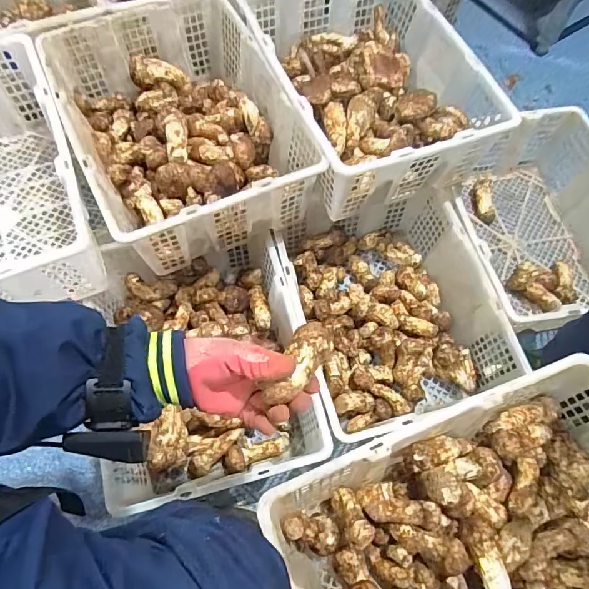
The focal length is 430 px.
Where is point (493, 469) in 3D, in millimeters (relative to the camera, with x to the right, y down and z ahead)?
(258, 228, 544)

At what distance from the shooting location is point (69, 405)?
34.8 cm

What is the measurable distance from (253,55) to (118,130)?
280mm

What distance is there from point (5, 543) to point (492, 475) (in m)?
0.539

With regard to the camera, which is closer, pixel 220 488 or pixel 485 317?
pixel 220 488

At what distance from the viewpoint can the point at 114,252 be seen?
0.805 metres

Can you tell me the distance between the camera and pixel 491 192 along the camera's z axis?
1.046m

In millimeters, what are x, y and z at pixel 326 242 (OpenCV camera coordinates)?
(69, -107, 921)

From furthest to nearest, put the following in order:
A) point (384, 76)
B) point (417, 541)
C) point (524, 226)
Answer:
1. point (524, 226)
2. point (384, 76)
3. point (417, 541)

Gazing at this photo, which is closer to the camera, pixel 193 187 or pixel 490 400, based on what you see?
pixel 490 400

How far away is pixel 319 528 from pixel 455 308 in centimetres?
51.5

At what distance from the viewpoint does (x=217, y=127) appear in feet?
2.620

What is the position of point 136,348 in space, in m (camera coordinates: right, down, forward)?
(-0.135, 0.047, 0.367)

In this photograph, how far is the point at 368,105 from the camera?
795 millimetres

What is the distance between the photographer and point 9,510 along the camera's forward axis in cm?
38.5

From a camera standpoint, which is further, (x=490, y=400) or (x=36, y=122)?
(x=36, y=122)

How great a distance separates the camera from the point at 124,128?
32.63 inches

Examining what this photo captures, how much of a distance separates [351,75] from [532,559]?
849mm

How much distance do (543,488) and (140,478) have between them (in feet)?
2.069

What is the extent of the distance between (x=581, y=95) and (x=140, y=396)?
1.377 m

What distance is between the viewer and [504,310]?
2.464 ft

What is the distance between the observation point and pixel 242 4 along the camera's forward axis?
0.815m

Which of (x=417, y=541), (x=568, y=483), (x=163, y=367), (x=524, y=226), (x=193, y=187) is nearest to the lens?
(x=163, y=367)
